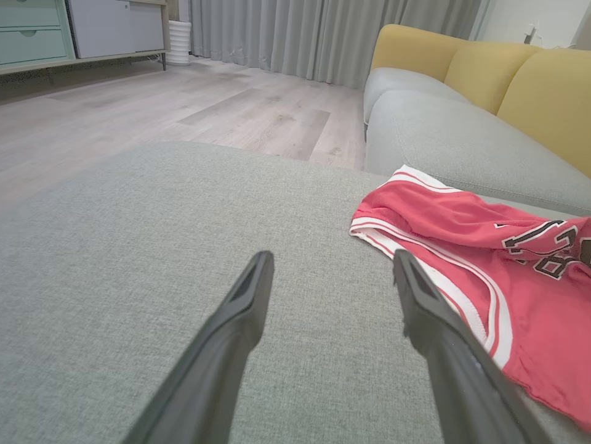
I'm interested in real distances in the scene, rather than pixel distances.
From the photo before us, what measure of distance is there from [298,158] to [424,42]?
1.76 meters

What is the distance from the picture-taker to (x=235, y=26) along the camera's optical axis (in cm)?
346.8

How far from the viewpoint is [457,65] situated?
217.0cm

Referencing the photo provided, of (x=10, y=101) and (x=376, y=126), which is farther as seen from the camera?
(x=10, y=101)

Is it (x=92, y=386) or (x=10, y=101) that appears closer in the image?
(x=92, y=386)

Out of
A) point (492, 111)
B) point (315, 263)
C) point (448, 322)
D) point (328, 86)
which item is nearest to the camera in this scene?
point (448, 322)

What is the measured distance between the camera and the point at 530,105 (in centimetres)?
113.1

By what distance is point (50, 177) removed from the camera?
1.06 metres

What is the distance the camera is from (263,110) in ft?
6.86

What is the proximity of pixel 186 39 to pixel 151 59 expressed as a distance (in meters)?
0.38

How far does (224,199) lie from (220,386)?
274 mm

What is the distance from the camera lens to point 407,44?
2378 mm

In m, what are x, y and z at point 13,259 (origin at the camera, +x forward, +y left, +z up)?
(0.241, 0.212, -0.029)

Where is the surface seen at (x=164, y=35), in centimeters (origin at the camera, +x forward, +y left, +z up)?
(260.9, 106.3, 152.4)

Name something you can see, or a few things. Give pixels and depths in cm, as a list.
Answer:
- garment (553, 308): 21.8 cm

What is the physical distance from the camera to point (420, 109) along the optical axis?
3.289 ft

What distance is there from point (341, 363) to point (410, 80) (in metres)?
1.99

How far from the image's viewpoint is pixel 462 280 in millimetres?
234
